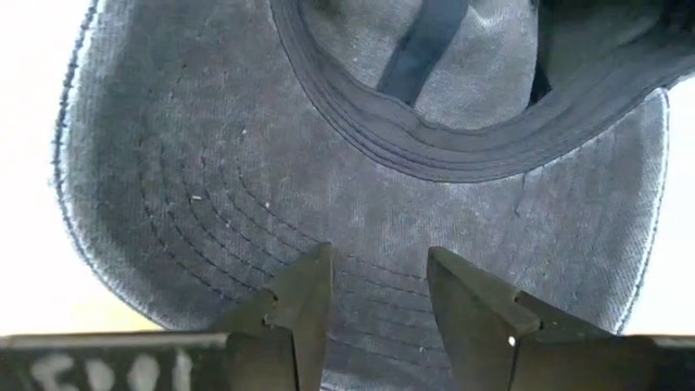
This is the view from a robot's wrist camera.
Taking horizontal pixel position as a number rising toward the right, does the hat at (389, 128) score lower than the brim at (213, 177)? no
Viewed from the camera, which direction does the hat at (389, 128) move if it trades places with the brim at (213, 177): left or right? left
